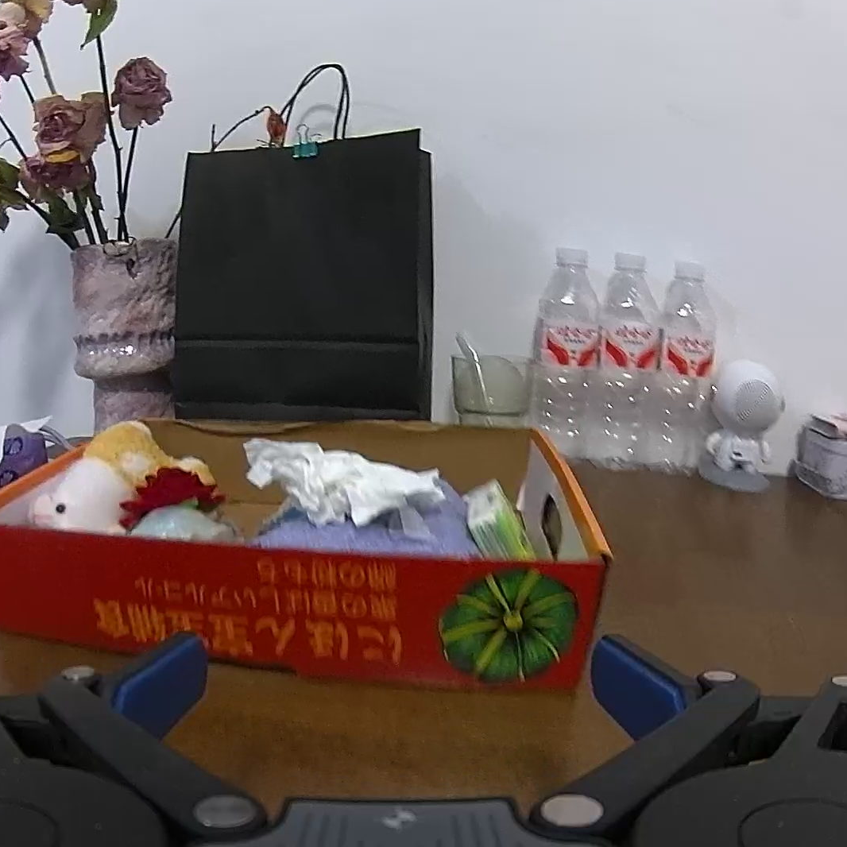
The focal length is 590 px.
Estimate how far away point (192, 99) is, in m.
0.568
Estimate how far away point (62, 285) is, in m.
0.678
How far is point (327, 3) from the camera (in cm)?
50.6
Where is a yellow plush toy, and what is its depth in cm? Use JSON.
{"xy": [122, 454], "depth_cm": 35.5}
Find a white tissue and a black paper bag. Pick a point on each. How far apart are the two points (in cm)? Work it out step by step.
White tissue: pixel (330, 486), depth: about 30.3 cm
Black paper bag: pixel (303, 261), depth: about 51.9 cm
Offset across the image: about 22.4 cm
Depth offset = 51.9 - 30.3 = 21.6 cm
Distance = sqrt(offset across the image^2 + depth offset^2) = sqrt(22.4^2 + 21.6^2) = 31.1 cm
